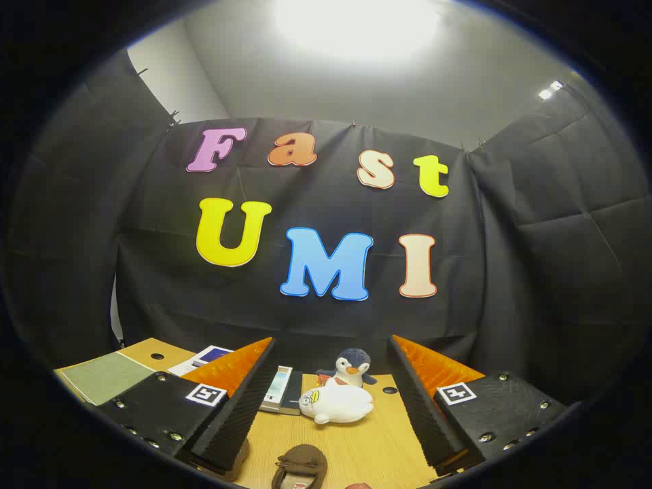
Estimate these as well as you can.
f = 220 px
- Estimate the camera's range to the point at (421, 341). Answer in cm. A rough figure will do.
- 80 centimeters
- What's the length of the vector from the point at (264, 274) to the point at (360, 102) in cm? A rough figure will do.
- 234 centimeters
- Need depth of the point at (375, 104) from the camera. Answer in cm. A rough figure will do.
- 198 centimeters
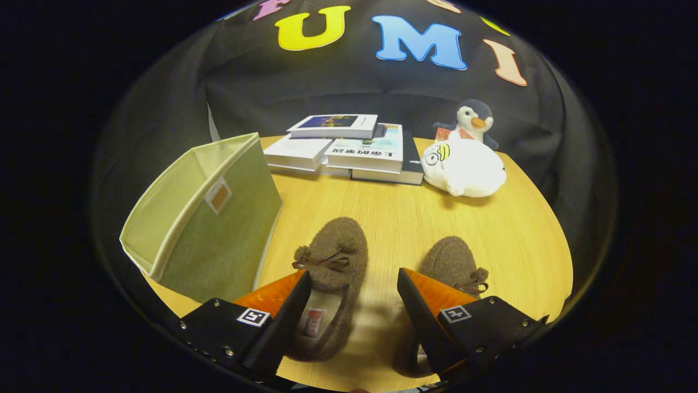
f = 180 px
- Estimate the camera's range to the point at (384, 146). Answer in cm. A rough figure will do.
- 39 centimeters
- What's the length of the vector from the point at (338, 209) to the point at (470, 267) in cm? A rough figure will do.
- 25 centimeters
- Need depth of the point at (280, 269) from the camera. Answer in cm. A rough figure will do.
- 24 centimeters
